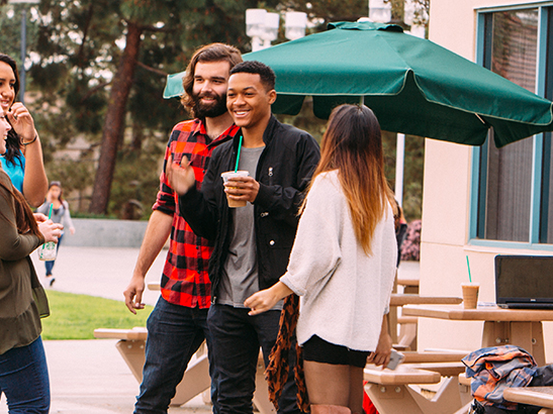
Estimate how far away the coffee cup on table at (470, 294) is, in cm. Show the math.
Opposite edges: (470, 282), (470, 308)
Actual span: about 16.8 cm
Span in pixels = 308 - 282 = 26 px
Focal length: about 2060 px
Distance from the camera = focal length * actual span / span in pixels = 2060 * 16.8 / 26 = 1331.1 cm
